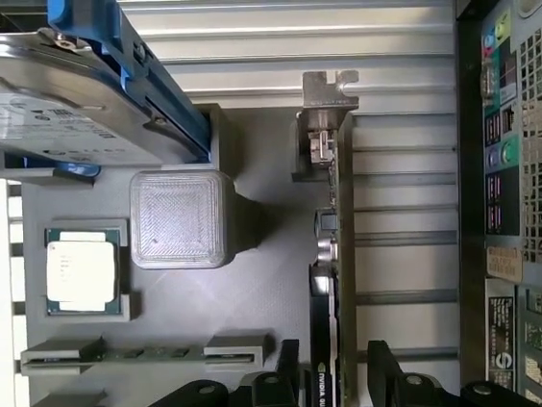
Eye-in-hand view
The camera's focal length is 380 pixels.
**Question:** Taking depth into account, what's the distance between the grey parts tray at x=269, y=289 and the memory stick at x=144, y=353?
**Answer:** 3.5 inches

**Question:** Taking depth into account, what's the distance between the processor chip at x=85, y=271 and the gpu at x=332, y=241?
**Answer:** 6.3 inches

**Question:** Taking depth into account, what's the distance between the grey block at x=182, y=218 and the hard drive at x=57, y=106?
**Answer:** 2.9 inches

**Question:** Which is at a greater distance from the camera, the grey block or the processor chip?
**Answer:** the processor chip

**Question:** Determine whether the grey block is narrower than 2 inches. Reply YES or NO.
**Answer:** YES

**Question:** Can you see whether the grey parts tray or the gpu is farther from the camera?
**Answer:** the grey parts tray

